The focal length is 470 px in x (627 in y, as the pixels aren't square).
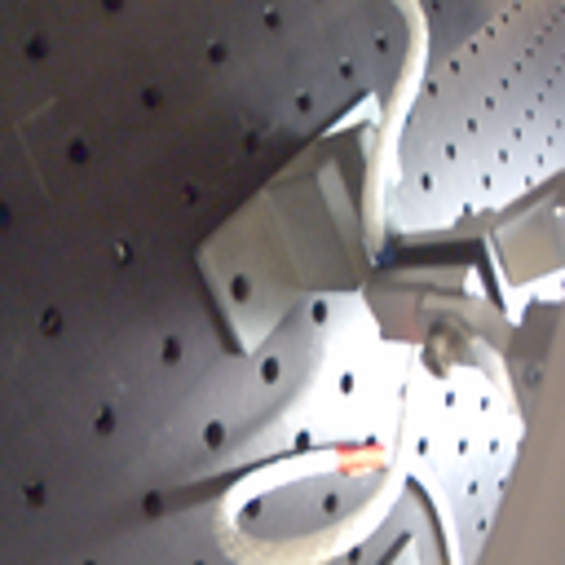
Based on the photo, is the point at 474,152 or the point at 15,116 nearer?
the point at 15,116

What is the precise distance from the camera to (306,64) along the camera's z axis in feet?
0.52

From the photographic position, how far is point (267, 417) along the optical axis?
150mm

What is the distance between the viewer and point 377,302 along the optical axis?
137mm

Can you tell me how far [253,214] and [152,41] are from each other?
5.0 centimetres

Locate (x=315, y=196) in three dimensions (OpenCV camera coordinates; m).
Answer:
(0.008, -0.019, 0.127)

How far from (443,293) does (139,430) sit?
87 mm

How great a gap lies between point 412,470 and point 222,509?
93 millimetres

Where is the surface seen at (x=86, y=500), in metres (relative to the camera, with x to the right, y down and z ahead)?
(-0.056, 0.045, 0.115)

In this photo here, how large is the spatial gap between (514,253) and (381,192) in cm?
4.0

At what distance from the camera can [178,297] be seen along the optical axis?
13.2 centimetres

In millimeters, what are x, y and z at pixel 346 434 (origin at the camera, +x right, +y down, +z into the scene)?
(23, 42, 171)

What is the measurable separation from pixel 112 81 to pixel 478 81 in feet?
0.63

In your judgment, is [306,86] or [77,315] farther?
[306,86]

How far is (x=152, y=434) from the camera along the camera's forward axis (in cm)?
12.7

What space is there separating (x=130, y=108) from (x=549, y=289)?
10.62 inches

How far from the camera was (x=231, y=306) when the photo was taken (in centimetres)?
13.7

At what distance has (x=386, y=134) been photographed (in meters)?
0.13

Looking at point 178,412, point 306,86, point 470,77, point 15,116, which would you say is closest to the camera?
point 15,116

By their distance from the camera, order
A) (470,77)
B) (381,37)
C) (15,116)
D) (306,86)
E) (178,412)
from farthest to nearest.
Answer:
1. (470,77)
2. (381,37)
3. (306,86)
4. (178,412)
5. (15,116)

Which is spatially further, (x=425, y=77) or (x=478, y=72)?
(x=478, y=72)

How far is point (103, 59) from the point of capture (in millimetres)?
116

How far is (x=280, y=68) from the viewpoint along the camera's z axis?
15.1cm
